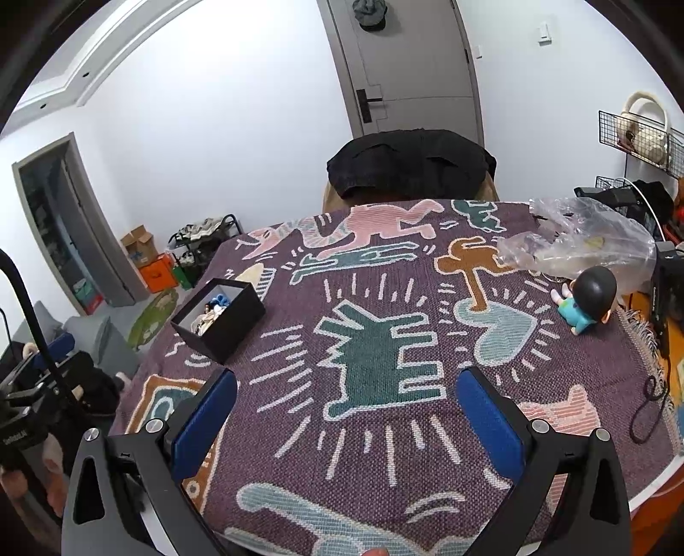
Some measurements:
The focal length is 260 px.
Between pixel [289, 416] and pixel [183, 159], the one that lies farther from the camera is pixel [183, 159].
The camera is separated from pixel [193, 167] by 1628 mm.
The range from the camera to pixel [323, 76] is 1237 mm.
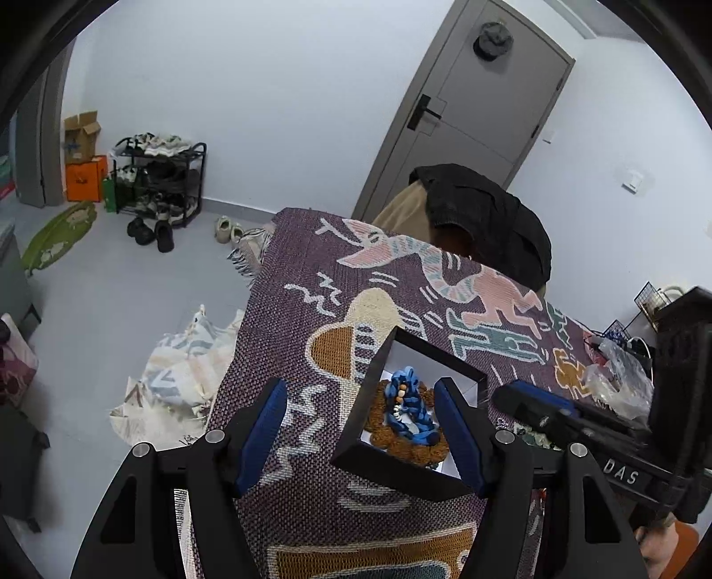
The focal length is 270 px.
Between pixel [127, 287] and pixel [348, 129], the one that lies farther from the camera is pixel [348, 129].
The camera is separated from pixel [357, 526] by 157 mm.
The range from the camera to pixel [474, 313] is 420 mm.
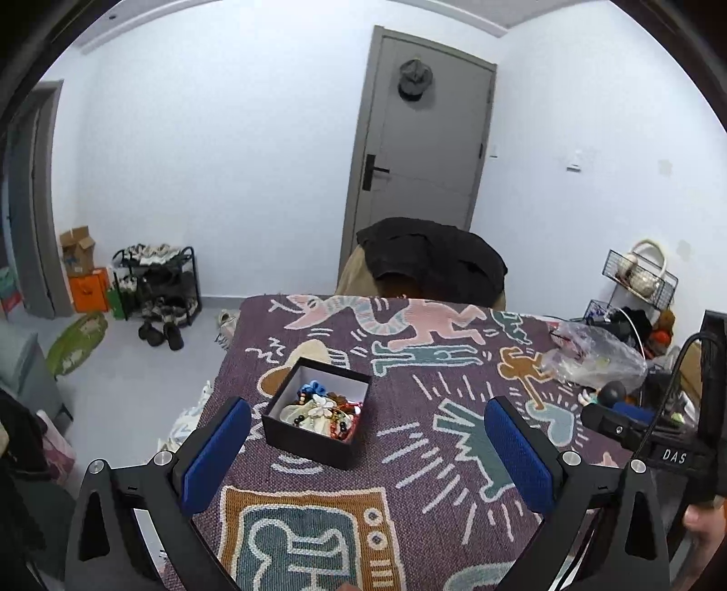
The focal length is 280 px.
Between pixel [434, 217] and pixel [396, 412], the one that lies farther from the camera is pixel [434, 217].
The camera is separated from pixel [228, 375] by 386 mm.
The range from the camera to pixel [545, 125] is 982 mm.
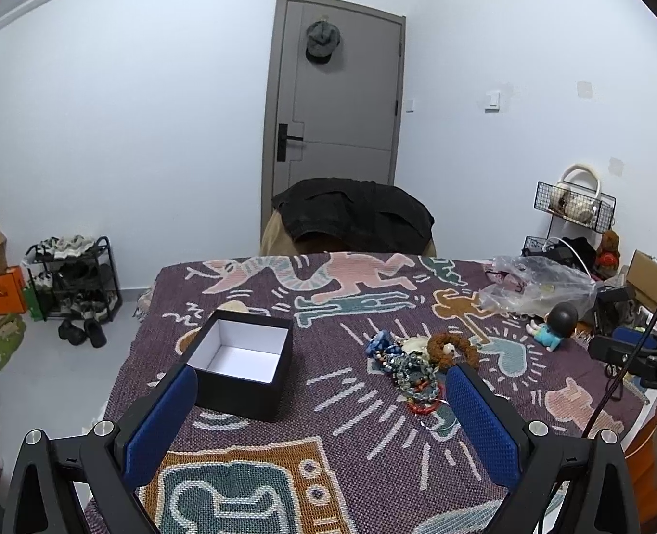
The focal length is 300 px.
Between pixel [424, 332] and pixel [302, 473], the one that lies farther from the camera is pixel [424, 332].
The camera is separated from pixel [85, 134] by 1213 mm.
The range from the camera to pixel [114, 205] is 1458 mm.
